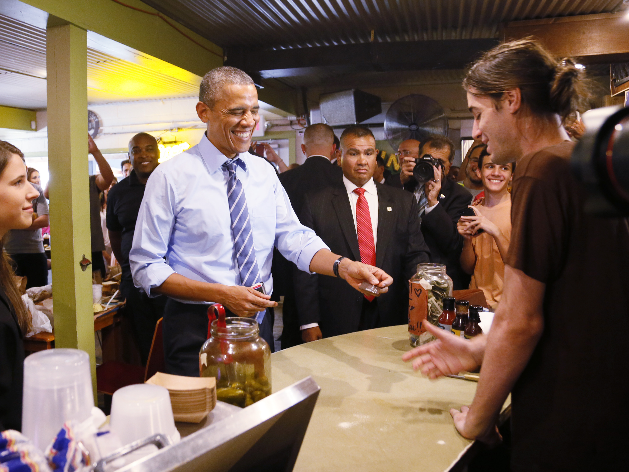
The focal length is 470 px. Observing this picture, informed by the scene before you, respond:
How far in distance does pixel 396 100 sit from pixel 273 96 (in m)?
1.78

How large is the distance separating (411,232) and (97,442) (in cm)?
229

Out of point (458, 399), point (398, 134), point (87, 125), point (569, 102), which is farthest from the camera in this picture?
point (398, 134)

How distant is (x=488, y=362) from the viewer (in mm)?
1019

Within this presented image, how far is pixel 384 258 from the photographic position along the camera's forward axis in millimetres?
2615

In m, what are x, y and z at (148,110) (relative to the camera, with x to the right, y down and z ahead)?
(-3.09, -2.32, 8.70)

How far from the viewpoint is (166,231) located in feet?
5.85

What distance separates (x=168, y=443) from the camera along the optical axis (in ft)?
2.03

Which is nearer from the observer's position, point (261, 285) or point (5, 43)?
point (261, 285)

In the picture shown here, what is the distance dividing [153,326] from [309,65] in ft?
9.71

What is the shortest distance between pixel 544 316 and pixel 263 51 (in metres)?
4.59

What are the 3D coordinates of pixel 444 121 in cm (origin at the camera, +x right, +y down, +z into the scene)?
(170, -150, 622)

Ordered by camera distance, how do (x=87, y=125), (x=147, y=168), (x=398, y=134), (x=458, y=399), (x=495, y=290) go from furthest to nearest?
(x=398, y=134) > (x=147, y=168) > (x=87, y=125) > (x=495, y=290) > (x=458, y=399)

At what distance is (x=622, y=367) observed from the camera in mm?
917

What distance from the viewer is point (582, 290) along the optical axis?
917 mm

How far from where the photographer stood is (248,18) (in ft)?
14.0

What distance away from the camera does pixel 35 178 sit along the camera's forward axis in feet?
17.0

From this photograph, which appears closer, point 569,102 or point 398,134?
point 569,102

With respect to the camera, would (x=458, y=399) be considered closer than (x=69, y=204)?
Yes

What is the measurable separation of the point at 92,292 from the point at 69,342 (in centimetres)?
35

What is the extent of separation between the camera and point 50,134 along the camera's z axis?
293 cm

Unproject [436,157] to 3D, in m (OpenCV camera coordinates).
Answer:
(0.88, -0.57, 3.41)

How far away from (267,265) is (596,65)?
4.94 metres
